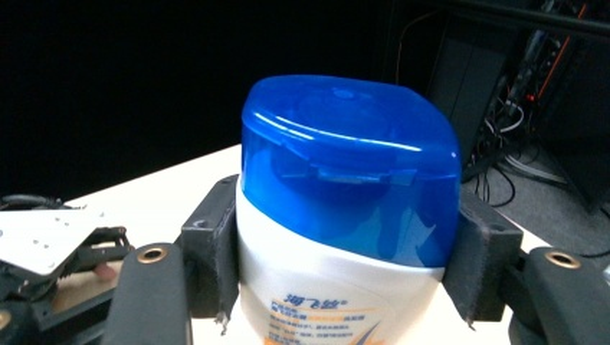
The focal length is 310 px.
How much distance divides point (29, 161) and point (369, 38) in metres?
1.123

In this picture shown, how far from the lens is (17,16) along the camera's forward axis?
616mm

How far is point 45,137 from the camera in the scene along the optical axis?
0.740 meters

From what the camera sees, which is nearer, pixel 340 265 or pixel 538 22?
pixel 340 265

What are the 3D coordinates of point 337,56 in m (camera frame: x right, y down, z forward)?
(0.121, -0.426, 1.150)

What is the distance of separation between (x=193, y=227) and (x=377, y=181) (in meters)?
0.041

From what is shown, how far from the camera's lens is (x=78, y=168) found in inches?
32.10

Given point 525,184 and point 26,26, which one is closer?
point 26,26

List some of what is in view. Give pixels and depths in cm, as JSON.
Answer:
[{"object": "bottle", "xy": [324, 302], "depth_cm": 7.1}, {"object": "cap", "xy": [346, 166], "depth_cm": 6.0}]

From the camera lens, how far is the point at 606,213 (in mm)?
1305

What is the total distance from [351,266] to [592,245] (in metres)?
1.570

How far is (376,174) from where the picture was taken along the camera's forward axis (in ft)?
0.199

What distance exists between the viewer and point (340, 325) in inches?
2.90

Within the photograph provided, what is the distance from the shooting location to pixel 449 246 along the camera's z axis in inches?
2.99

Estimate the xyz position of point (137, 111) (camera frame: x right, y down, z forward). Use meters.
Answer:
(-0.444, -0.162, 0.828)

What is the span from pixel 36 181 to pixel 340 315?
98.1cm

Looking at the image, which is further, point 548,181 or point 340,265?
point 548,181

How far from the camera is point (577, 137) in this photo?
1.274 m
